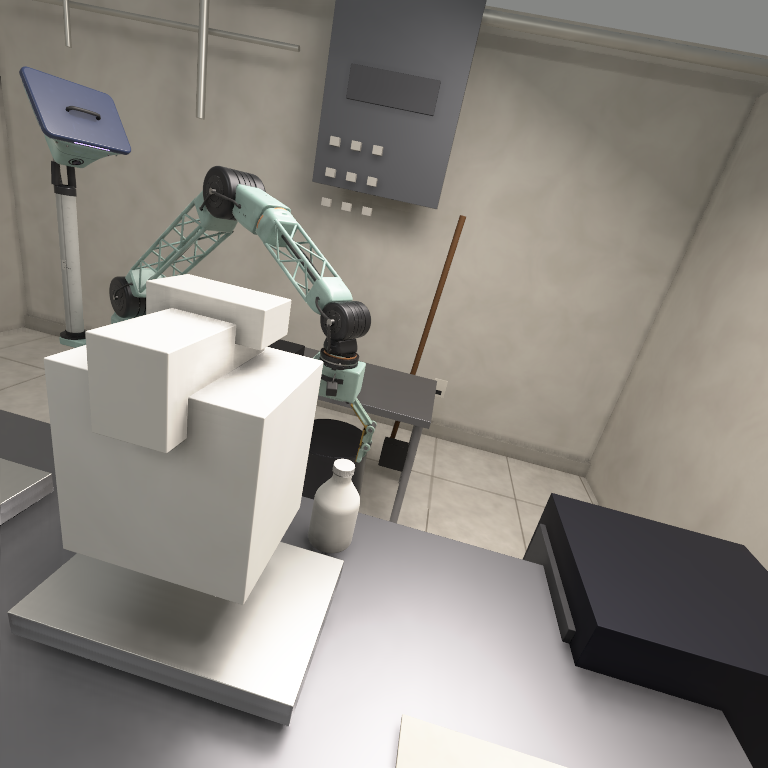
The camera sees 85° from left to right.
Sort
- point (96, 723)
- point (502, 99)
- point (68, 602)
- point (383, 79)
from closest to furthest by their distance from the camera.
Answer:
point (96, 723), point (68, 602), point (383, 79), point (502, 99)

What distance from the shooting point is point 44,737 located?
1.929ft

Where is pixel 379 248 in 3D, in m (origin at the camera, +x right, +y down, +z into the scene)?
(-0.034, -1.015, 3.136)

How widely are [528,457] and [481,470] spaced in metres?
0.523

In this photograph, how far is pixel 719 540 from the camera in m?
1.183

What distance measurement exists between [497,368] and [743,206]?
1.708 m

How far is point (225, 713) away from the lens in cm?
65.9

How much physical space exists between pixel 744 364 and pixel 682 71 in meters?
1.829

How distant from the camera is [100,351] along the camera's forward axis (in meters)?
0.467

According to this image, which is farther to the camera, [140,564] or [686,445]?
[686,445]

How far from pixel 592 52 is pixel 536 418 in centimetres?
243.9

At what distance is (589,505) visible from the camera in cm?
121.1

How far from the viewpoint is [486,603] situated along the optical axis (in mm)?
962

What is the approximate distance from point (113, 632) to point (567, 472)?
340.1 centimetres

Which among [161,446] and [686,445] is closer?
[161,446]

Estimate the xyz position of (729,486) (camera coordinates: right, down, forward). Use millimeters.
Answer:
(1596, 474, 1934)

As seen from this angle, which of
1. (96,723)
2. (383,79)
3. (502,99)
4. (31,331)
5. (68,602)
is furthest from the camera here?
(31,331)

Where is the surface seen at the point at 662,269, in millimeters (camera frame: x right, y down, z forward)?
(1909, -785, 2869)

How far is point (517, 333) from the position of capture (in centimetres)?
317.8

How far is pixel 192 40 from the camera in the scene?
2875 millimetres

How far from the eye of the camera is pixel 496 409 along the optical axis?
341.2 cm

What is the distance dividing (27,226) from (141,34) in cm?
184.8

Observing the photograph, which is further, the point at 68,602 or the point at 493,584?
the point at 493,584
